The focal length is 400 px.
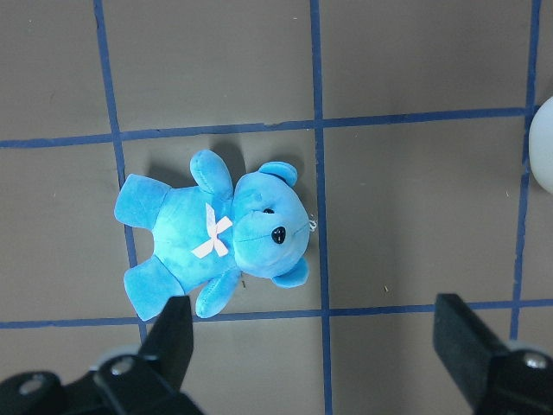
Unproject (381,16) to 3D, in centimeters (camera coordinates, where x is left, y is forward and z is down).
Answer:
(-11.2, 44.2, -21.1)

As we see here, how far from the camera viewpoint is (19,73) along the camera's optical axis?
461 millimetres

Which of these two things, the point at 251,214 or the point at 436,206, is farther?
the point at 436,206

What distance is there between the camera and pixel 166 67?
455 millimetres

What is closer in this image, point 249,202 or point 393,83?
point 249,202

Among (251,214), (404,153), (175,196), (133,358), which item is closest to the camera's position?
(133,358)

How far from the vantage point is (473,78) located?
0.450 metres

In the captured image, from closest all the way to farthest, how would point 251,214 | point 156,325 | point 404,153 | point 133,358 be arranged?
point 133,358
point 156,325
point 251,214
point 404,153

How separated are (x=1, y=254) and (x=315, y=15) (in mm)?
474

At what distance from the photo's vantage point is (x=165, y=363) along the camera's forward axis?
11.3cm

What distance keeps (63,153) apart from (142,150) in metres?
0.095

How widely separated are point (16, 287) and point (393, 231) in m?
0.471

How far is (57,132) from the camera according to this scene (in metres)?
0.469

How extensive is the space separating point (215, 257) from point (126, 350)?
0.195m

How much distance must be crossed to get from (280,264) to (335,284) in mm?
106

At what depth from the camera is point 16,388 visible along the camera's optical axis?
0.315 feet

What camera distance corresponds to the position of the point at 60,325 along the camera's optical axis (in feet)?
1.656

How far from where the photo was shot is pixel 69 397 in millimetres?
102

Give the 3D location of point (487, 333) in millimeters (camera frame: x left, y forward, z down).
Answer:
(-61, 118, 37)

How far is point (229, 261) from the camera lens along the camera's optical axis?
1.401 feet

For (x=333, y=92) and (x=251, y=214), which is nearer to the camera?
(x=251, y=214)

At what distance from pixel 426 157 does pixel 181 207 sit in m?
0.283

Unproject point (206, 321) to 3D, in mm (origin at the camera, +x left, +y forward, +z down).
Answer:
(92, 499, 143)
